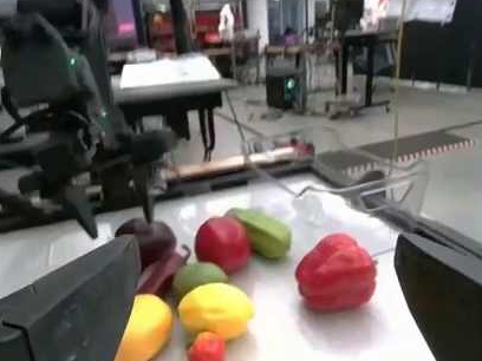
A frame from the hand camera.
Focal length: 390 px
Could you estimate how far the small red fruit located at column 208, row 346 is from the camera in cm? Leave out the unit. 32.8
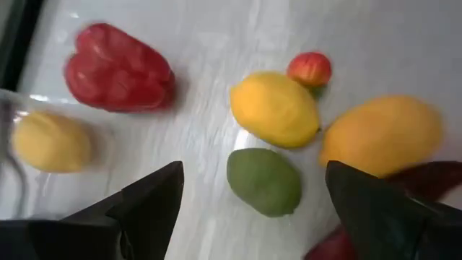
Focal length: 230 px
Could you estimate how far the yellow lemon located at column 273, row 105 is from the camera in cm? Leave out the unit. 15.7
